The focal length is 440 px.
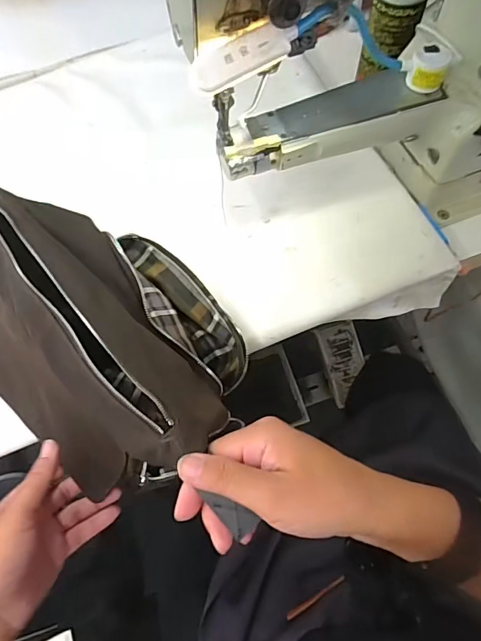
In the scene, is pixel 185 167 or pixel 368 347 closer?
pixel 185 167

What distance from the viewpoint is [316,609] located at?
0.424m

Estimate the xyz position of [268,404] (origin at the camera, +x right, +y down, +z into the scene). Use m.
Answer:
(0.073, 0.221, 1.143)

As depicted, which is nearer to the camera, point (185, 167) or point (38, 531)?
point (38, 531)

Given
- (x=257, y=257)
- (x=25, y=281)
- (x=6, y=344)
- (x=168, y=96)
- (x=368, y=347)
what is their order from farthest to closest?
(x=368, y=347)
(x=168, y=96)
(x=257, y=257)
(x=6, y=344)
(x=25, y=281)

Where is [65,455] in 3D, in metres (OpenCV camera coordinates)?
(-0.175, 0.135, 0.437)

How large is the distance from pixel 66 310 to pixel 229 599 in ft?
1.086

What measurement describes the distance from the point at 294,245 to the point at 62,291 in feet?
0.949

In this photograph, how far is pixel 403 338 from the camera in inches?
46.52

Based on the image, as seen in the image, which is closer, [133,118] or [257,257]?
[257,257]

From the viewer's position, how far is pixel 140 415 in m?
0.307

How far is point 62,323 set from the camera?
1.107 feet

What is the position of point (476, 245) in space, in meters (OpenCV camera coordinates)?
(0.298, -0.095, 0.550)

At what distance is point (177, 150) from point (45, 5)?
0.535m

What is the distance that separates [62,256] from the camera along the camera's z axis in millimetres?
384

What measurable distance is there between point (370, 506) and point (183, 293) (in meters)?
0.276

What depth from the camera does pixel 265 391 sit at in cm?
115.7

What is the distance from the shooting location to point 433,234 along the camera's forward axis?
53.1 centimetres

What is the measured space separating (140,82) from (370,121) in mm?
427

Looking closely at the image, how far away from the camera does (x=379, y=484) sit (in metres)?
0.278

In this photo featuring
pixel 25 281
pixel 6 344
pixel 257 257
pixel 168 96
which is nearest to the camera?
pixel 25 281

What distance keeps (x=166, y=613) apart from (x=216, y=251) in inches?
16.61

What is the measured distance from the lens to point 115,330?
35.2 cm
